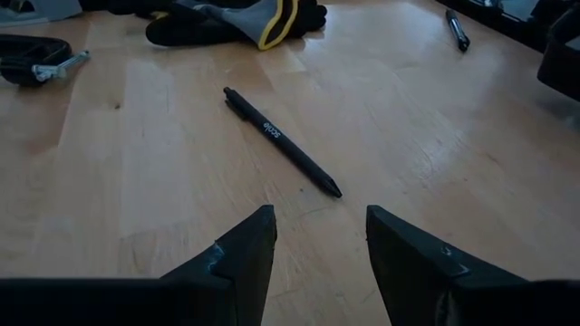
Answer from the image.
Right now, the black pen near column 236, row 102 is 16 cm from the gripper tips.
